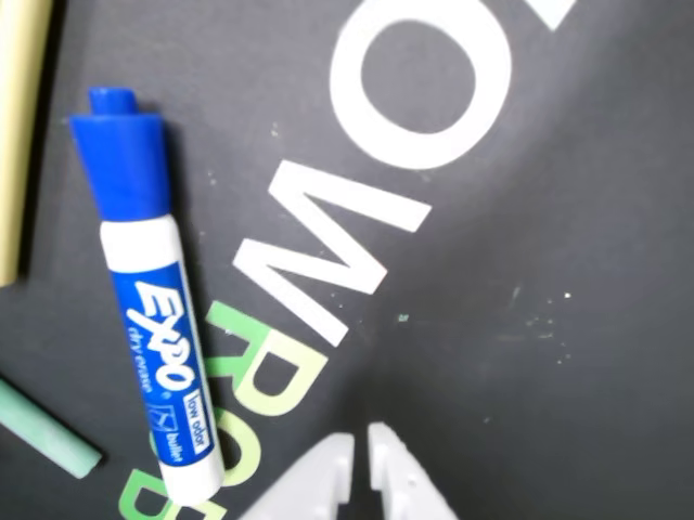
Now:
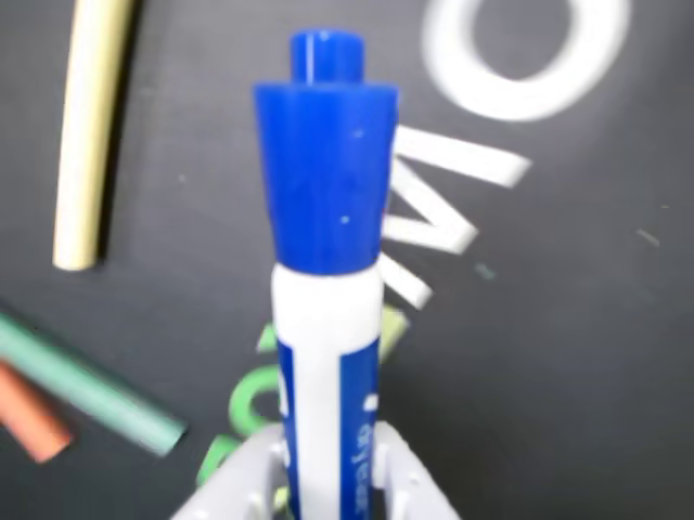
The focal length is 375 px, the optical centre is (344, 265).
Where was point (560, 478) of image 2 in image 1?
out of view
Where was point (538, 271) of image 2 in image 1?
[451, 315]
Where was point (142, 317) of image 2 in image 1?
[54, 342]
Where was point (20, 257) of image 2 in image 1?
out of view
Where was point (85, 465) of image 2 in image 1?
[5, 484]
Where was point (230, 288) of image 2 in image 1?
hidden
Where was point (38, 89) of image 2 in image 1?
out of view
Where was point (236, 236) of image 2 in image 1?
hidden
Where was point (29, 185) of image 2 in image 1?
out of view
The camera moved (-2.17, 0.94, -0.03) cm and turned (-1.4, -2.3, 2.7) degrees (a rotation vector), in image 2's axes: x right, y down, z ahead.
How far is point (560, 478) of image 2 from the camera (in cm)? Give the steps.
Same point in image 1: out of view, so can't triangulate
Estimated depth ≈ 15.5 cm
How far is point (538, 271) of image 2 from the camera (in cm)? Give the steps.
Same point in image 1: (451, 315)
Lens distortion: small
Without the rotation = (451, 315) rotated by (1.4, 2.3, -2.7) degrees = (469, 301)
Parallax in x = 469 - 538 = -69 px
Pixels from centre = 469 - 344 = 125 px
Depth = (focal length * move right - pixels from centre * move ahead) / parallax = (375 * (-2.17) - 125 * (-0.03)) / (-69) = (-813.75 - (-3.75)) / (-69) = -810 / (-69) = 11.7 cm
